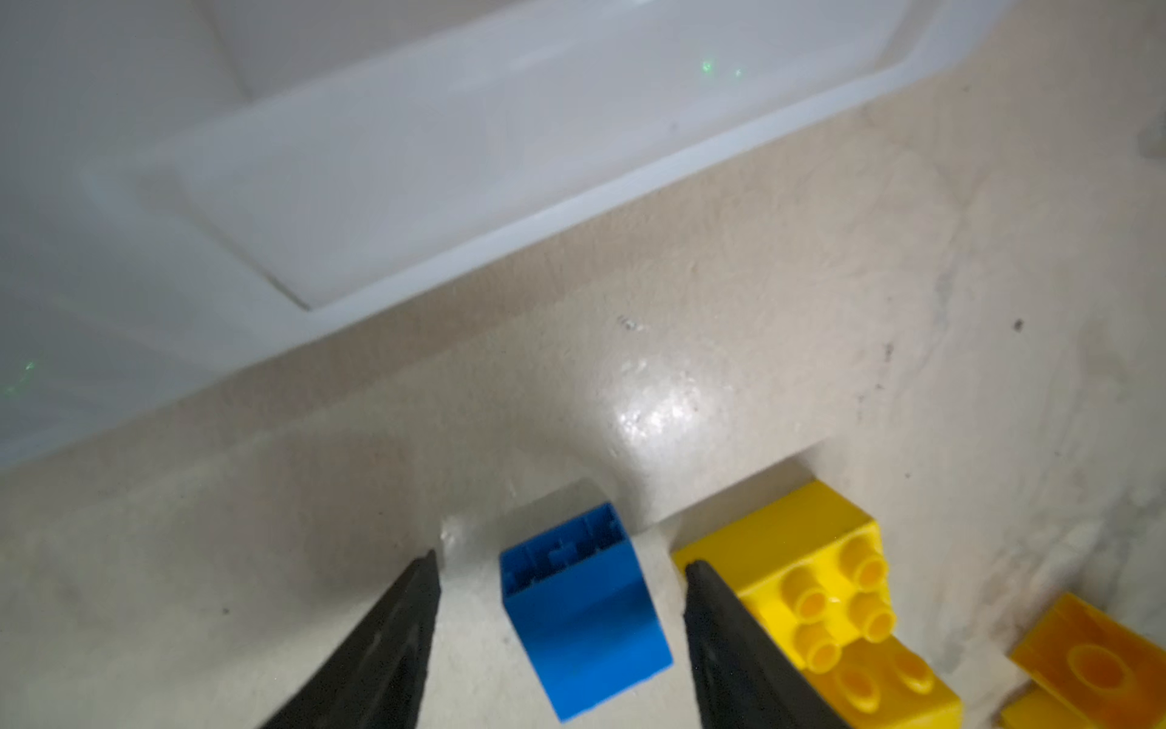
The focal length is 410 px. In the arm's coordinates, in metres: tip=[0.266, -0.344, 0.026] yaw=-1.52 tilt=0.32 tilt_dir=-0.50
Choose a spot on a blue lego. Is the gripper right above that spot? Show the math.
Blue lego: at (577, 601)
Going straight down, the gripper lands at: (562, 589)
Error right in the image ~ 0.002 m
Error up in the image ~ 0.000 m
Image right, in the arm's axes = (cos(yaw), sin(yaw)) = (cos(-1.52), sin(-1.52)) = (0.051, -0.999)
Image up, in the arm's axes = (-sin(yaw), cos(yaw)) = (0.999, 0.051)
Move = error right * image right + error up * image up = 0.002 * (0.051, -0.999) + 0.000 * (0.999, 0.051) = (0.000, -0.002) m
Target = tip + move = (0.266, -0.344) + (0.000, -0.002) = (0.266, -0.346) m
Distance to move = sqrt(0.000**2 + (-0.002)**2) = 0.002 m
Lined up (within 0.02 m)? 0.002 < 0.02, so yes
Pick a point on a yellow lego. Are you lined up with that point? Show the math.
Yellow lego: at (799, 560)
Going straight down, the gripper lands at: (562, 589)
Error right in the image ~ 0.057 m
Error up in the image ~ 0.002 m
Image right, in the arm's axes = (cos(yaw), sin(yaw)) = (cos(-1.52), sin(-1.52)) = (0.051, -0.999)
Image up, in the arm's axes = (-sin(yaw), cos(yaw)) = (0.999, 0.051)
Move = error right * image right + error up * image up = 0.057 * (0.051, -0.999) + 0.002 * (0.999, 0.051) = (0.005, -0.057) m
Target = tip + move = (0.266, -0.344) + (0.005, -0.057) = (0.271, -0.401) m
Distance to move = sqrt(0.005**2 + (-0.057)**2) = 0.057 m
Lined up (within 0.02 m)? 0.057 >= 0.02, so no
